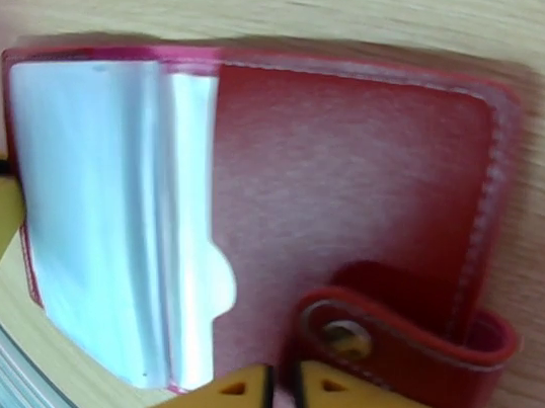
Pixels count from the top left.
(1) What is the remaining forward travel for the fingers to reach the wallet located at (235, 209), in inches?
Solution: 0.6 in
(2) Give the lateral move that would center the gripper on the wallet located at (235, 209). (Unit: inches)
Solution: 0.5 in left
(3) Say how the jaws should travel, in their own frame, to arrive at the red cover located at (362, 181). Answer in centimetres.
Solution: 1.1 cm right, 4.9 cm up, 0.6 cm forward
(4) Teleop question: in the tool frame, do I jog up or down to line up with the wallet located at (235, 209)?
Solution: up
